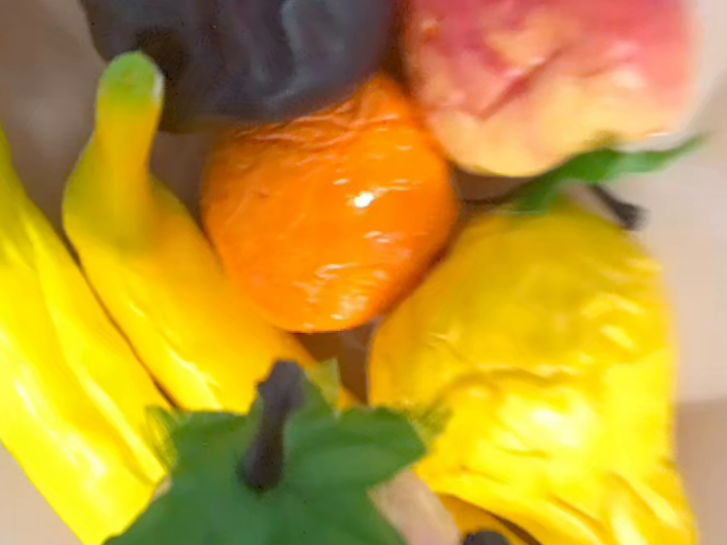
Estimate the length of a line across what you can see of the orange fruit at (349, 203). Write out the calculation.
True size ~ 5.2 cm
Opposite edges: (224, 267), (447, 155)
Size in the image = sqrt((447 - 224)**2 + (267 - 155)**2) = 250 px
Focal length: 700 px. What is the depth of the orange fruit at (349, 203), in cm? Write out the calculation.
Distance = focal length * true size / size in the image = 700 * 5.2 / 250 = 14.6 cm
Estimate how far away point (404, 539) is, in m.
0.073
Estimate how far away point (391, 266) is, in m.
0.149
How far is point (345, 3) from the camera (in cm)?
12.2
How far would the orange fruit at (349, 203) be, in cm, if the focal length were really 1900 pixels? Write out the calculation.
Distance = focal length * true size / size in the image = 1900 * 5.2 / 250 = 39.5 cm
